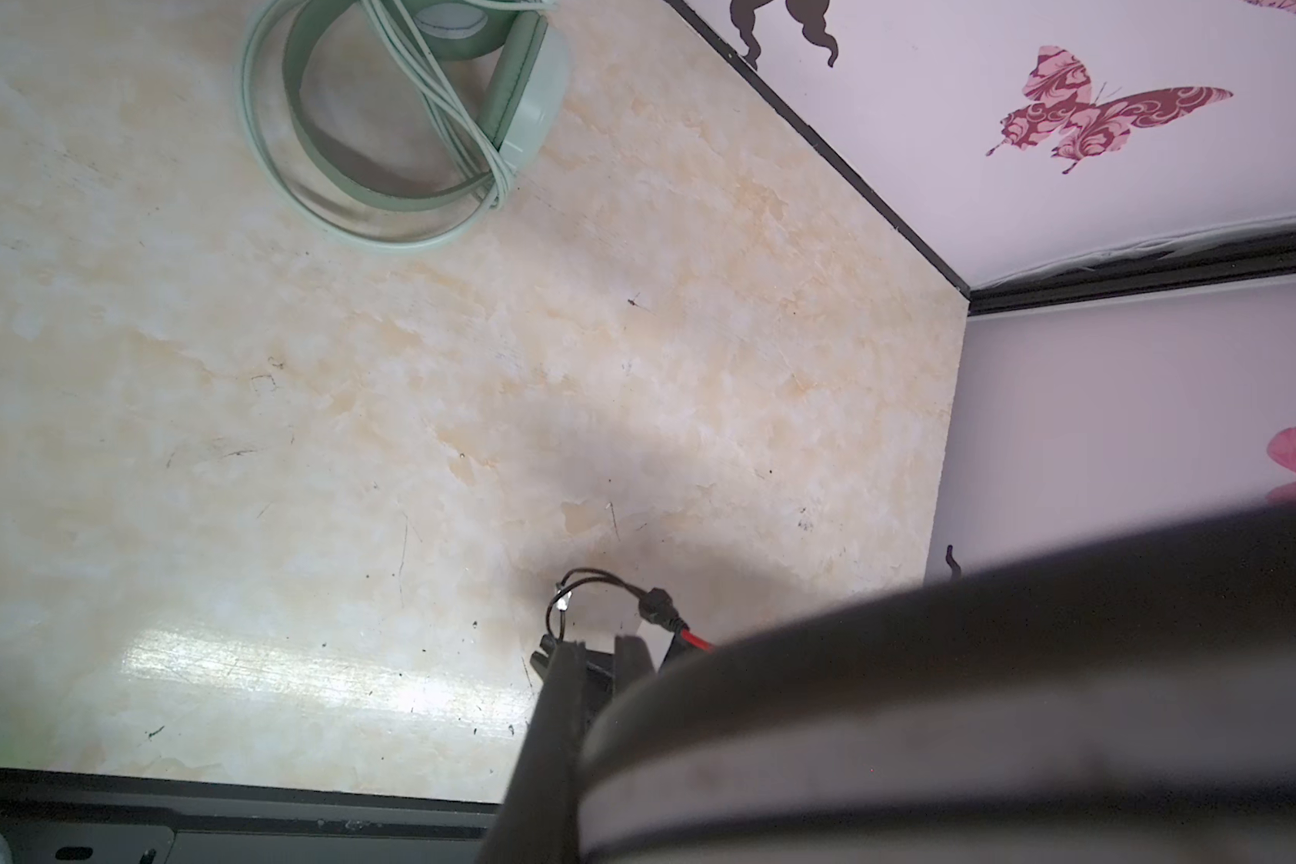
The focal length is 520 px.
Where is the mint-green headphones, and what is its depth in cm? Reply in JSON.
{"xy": [444, 3], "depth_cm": 34.3}
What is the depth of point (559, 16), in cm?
46.9
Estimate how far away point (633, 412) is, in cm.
49.2
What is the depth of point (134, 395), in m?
0.313
